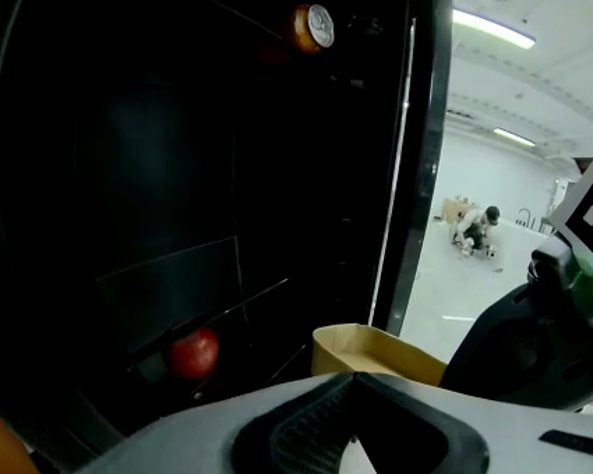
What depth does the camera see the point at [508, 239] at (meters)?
Roughly 1.77 metres
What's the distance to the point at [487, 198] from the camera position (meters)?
Roughly 3.36 metres
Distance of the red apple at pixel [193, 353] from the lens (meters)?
Roughly 0.25 metres
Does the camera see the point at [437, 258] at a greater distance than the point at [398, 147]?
Yep
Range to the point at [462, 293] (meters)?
Roughly 1.38 metres
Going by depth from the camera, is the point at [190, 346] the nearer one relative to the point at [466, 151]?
Yep
